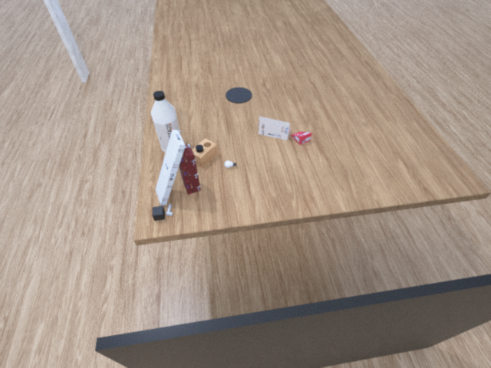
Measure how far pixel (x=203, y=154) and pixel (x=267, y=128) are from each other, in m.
0.236 meters
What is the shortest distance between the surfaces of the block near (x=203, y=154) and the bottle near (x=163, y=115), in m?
0.064 meters
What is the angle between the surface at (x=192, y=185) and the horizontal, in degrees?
90°
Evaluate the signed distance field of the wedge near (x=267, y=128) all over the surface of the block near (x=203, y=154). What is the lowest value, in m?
0.163 meters
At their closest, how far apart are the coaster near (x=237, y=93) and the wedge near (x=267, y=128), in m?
0.142 meters
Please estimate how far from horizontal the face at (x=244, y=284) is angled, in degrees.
0°
